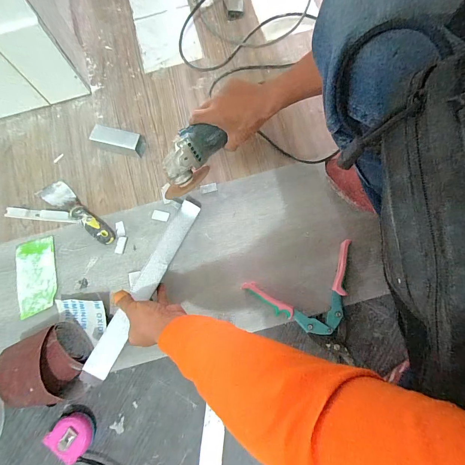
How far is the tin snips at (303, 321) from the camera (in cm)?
53.4
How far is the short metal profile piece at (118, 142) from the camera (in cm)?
63.2
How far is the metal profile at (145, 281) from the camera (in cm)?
49.4
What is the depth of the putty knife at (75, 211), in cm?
60.6
